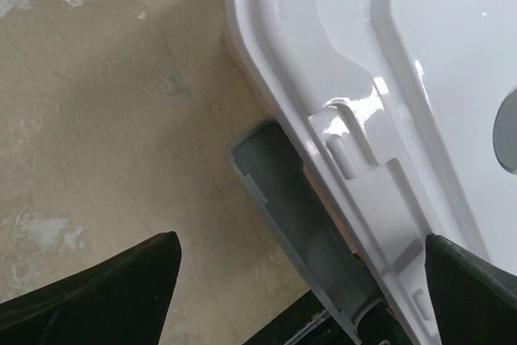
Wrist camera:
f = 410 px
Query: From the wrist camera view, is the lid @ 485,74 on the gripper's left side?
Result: no
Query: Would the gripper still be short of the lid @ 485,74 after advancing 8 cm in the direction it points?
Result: no
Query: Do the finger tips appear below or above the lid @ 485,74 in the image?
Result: below
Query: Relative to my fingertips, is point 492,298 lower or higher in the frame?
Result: lower
